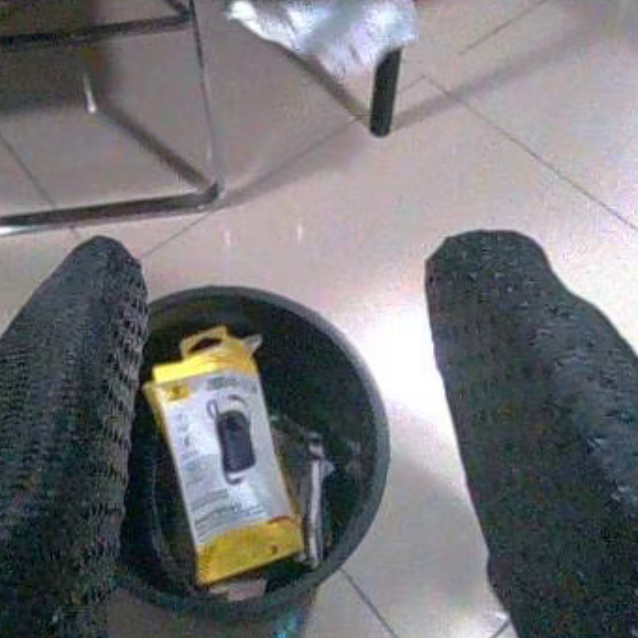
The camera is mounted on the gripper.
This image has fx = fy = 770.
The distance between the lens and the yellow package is 65.0 cm.
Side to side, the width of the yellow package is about 8.5 cm.
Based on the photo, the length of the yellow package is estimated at 20.4 cm.
